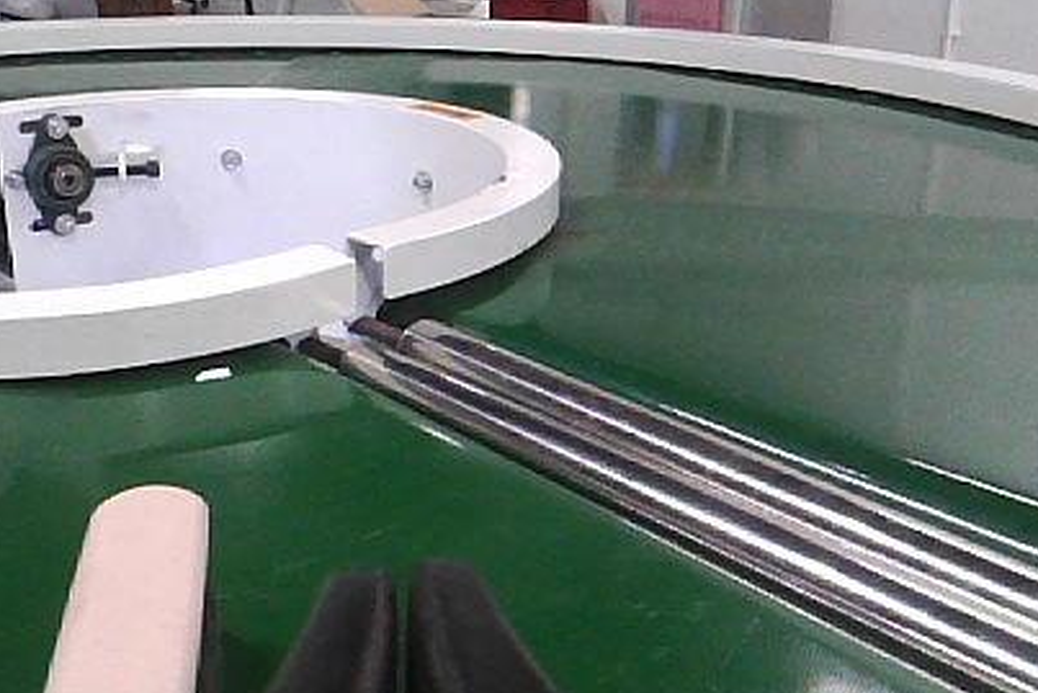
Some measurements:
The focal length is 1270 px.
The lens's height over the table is 0.250 m.
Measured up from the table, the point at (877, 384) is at 0.000 m.
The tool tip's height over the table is 0.179 m.
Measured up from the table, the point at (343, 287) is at 0.026 m.
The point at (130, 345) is 0.018 m above the table.
